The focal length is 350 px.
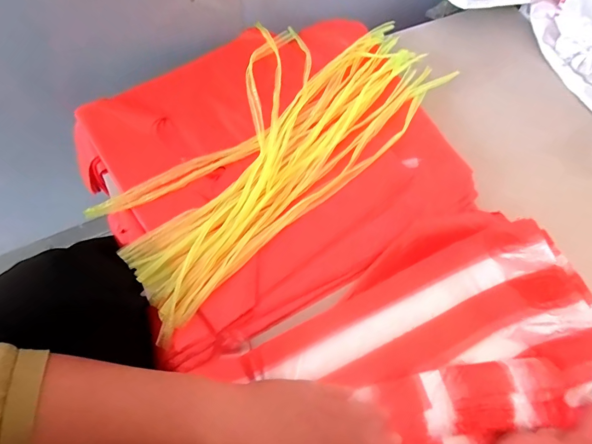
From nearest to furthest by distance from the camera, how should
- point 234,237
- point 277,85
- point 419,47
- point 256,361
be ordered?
point 256,361 → point 234,237 → point 277,85 → point 419,47

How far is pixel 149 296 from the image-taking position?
40.6 centimetres

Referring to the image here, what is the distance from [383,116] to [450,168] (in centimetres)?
12.1

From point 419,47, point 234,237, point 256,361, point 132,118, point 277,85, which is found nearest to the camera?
point 256,361

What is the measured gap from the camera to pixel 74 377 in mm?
294

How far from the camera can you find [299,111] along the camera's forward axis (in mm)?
514

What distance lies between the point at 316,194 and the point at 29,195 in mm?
873

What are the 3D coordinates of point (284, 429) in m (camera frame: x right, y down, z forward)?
(-0.011, 0.189, 0.315)

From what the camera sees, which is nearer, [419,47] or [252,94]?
[252,94]

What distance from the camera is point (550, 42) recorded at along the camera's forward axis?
2.102ft

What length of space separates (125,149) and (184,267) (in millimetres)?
192

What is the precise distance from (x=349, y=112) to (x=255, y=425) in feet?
1.342

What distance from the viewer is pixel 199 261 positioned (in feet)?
1.359

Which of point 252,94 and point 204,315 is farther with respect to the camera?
point 252,94

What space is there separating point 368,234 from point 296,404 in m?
0.228

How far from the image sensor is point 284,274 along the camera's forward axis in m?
0.441

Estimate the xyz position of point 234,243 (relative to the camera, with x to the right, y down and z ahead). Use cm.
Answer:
(-7.6, 2.6, 42.5)

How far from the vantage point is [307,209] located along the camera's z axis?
470 mm

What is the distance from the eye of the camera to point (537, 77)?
26.29 inches

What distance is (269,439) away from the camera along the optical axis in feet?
1.000

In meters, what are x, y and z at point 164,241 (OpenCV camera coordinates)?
(-0.160, 0.024, 0.423)

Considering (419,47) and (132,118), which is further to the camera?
(419,47)

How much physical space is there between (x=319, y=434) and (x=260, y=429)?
0.190 ft
